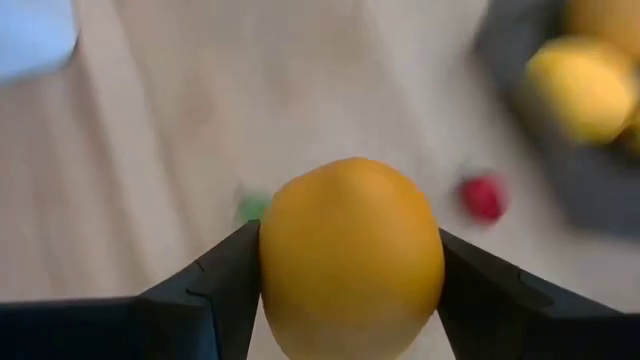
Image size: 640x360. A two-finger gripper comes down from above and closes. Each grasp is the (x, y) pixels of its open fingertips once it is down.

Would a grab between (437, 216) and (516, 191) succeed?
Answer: Yes

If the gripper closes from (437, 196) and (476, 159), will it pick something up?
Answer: No

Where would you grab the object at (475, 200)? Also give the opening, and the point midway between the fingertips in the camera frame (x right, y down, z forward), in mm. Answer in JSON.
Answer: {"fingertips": [[446, 215], [506, 187]], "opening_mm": 47, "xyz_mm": [109, 14, 229]}

